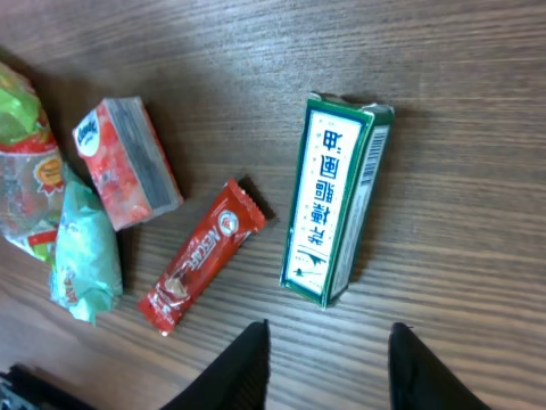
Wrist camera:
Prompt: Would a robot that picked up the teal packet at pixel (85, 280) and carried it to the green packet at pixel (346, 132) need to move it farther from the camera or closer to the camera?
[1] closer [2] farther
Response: 1

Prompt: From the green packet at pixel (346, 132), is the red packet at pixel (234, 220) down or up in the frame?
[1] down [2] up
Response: 1

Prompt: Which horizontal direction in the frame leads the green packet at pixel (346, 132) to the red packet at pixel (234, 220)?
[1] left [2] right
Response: 1

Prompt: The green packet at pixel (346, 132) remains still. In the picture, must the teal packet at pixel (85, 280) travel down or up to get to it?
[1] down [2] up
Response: 2

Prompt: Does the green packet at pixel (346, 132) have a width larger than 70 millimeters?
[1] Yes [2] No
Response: 2

